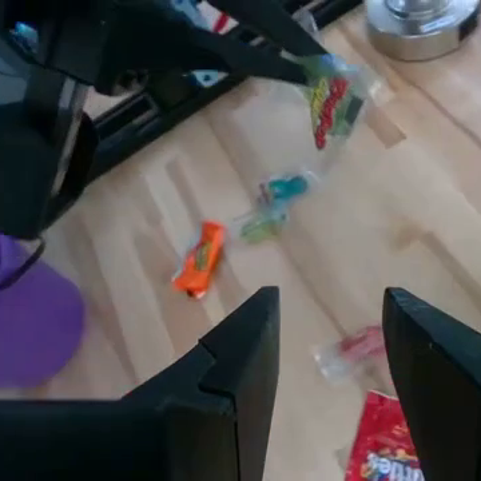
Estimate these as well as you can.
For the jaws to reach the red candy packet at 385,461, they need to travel 0.05 m to the right, 0.22 m down and 0.15 m forward.
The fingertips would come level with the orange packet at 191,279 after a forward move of 0.29 m.
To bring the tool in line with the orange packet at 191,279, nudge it left.
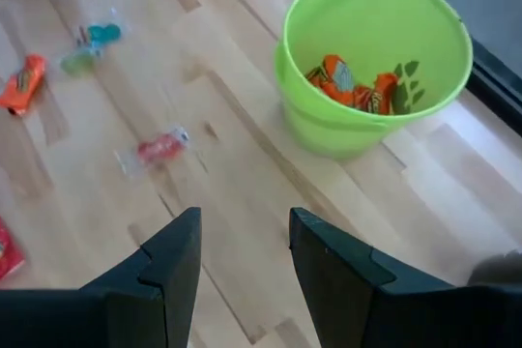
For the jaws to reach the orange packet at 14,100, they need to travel 0.25 m to the left, 0.01 m up and 0.26 m forward.
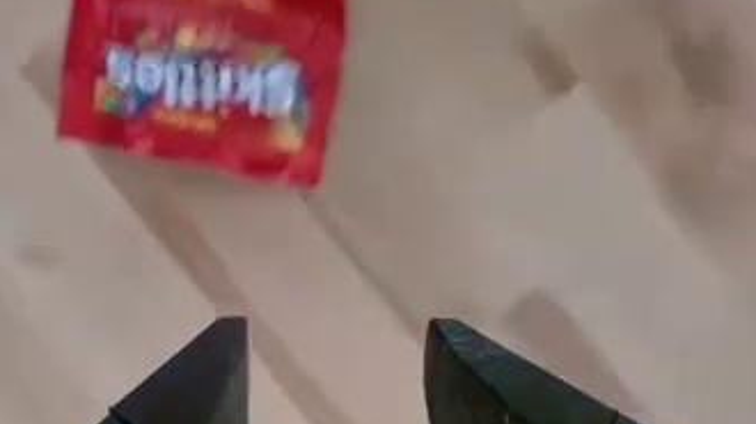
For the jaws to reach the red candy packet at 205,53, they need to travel 0.03 m to the left, 0.03 m up and 0.13 m forward.
